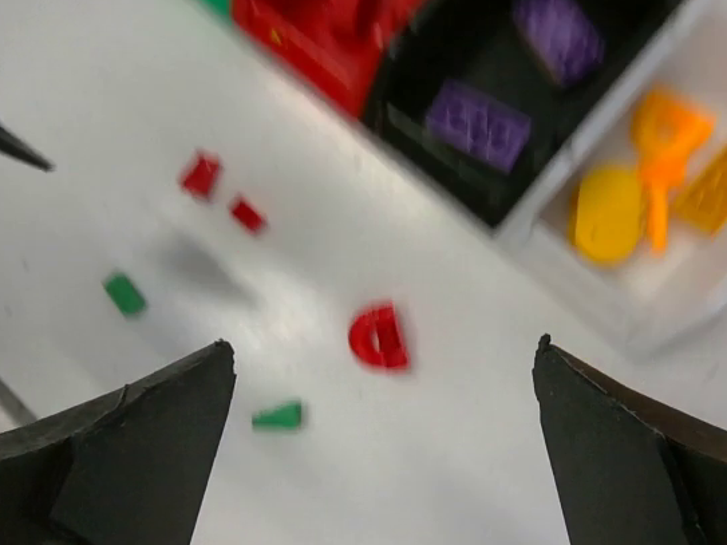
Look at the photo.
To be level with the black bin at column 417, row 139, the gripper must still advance 8 inches.
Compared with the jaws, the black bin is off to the right.
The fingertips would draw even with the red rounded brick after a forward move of 5 inches.
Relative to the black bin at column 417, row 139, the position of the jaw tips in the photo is lower.
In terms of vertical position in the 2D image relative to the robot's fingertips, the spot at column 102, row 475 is further down.
